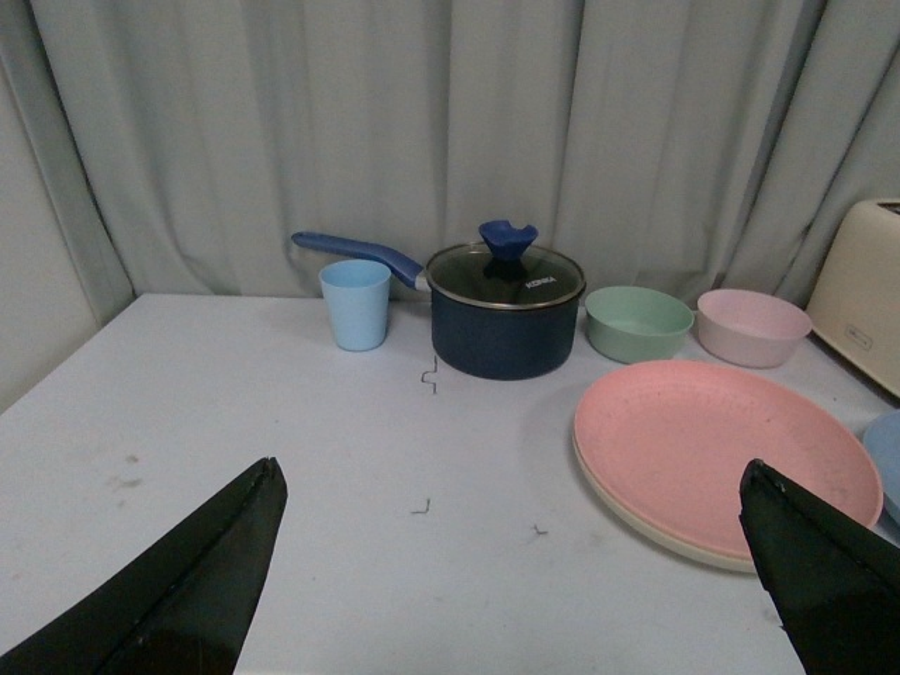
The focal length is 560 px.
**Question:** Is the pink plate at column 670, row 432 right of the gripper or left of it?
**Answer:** right

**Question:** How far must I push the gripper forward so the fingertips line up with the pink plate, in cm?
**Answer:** approximately 31.6 cm

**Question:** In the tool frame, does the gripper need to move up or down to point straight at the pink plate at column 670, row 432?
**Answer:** down

